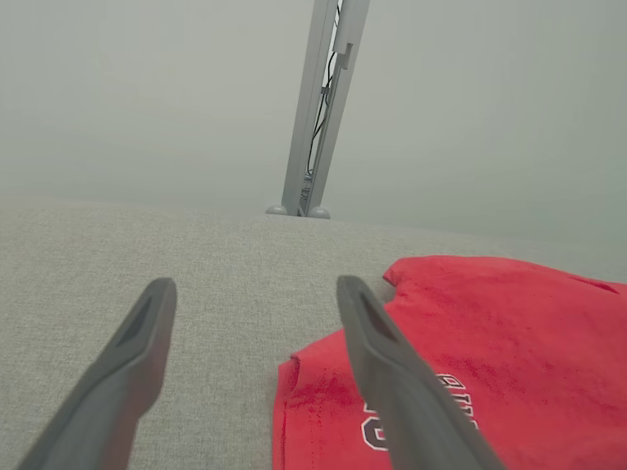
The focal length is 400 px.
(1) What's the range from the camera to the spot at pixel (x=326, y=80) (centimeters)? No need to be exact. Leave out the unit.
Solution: 62
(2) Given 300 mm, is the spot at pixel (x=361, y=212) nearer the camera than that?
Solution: No.
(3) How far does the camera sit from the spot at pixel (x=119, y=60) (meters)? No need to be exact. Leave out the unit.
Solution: 0.55
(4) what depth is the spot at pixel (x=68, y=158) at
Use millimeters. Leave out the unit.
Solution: 609
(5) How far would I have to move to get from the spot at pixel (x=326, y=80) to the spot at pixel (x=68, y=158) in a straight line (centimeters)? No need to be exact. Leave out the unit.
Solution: 42
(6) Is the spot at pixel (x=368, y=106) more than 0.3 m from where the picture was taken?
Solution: Yes.
